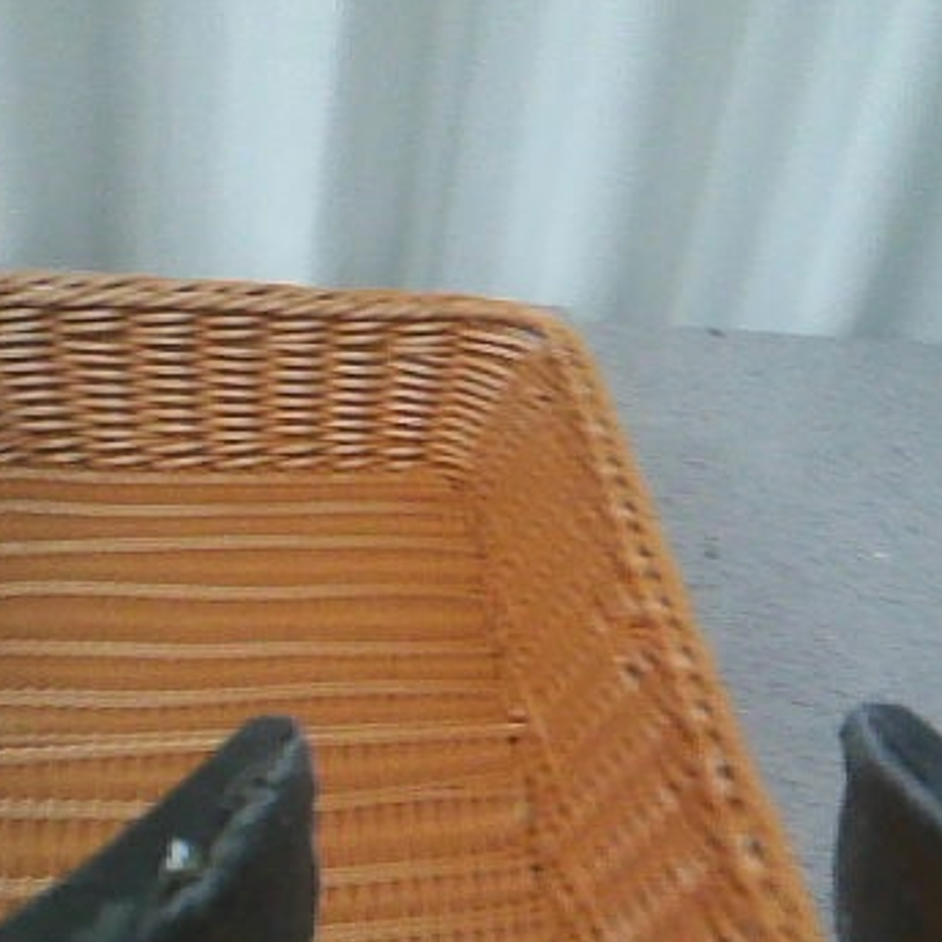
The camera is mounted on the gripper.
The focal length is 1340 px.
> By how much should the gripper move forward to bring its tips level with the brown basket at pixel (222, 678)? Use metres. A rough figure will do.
0.24 metres
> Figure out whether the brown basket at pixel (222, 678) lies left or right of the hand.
Left
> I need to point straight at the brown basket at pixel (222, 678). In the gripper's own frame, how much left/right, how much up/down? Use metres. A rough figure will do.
0.10 metres to the left and 0.11 metres down
